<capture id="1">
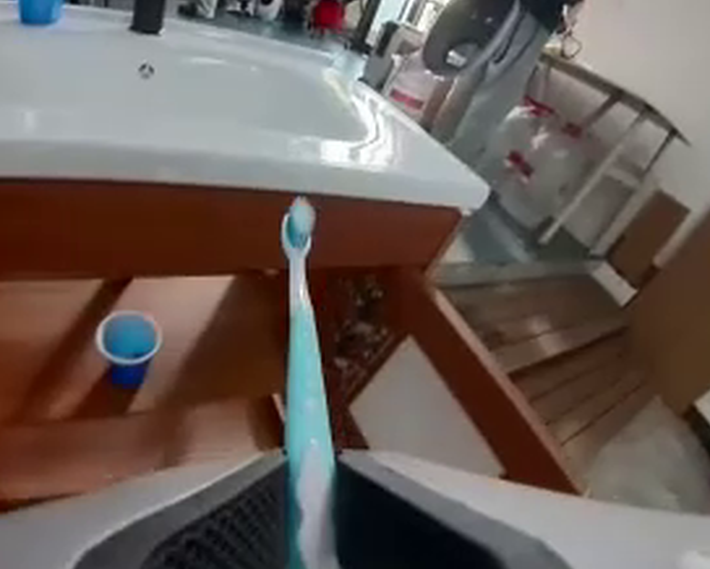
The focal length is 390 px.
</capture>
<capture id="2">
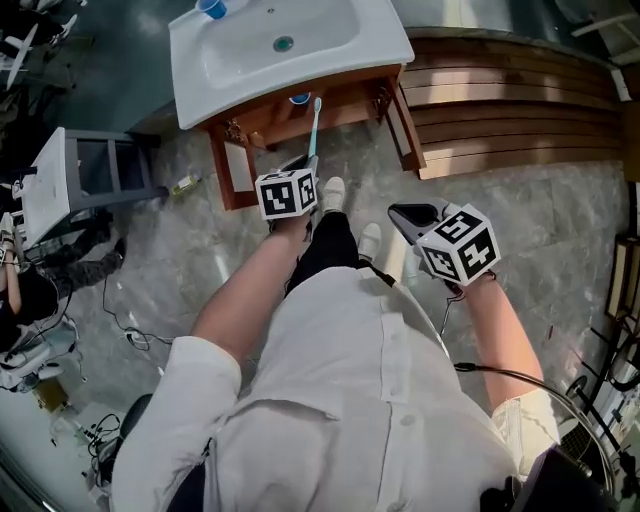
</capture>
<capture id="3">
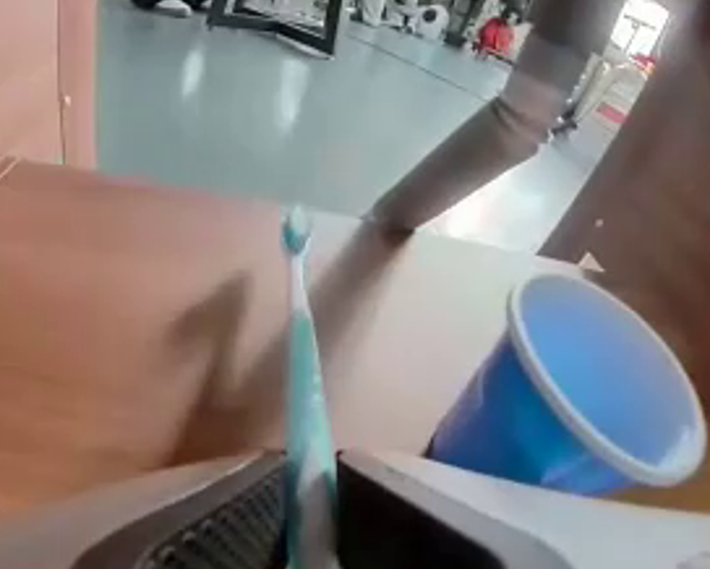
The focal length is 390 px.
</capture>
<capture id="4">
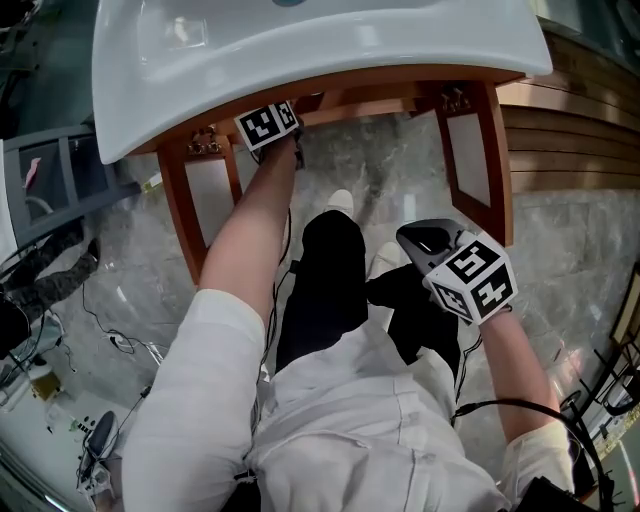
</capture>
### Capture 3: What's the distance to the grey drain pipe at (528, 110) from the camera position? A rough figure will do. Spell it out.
one hundred sixty-seven millimetres

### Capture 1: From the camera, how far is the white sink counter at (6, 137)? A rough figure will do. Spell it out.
one hundred fifty-six millimetres

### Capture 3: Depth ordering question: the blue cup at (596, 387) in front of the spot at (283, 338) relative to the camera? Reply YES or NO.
YES

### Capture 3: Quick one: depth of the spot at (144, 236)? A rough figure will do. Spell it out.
one hundred eighty-five millimetres

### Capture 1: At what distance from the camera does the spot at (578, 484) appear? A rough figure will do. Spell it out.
two hundred ninety-three millimetres

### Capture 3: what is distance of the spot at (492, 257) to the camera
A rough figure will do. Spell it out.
two hundred eighty-eight millimetres

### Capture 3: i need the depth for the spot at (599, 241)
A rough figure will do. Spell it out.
four hundred nineteen millimetres

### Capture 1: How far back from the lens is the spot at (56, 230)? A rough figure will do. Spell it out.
two hundred two millimetres

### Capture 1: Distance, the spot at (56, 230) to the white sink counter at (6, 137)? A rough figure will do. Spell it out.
sixty-five millimetres

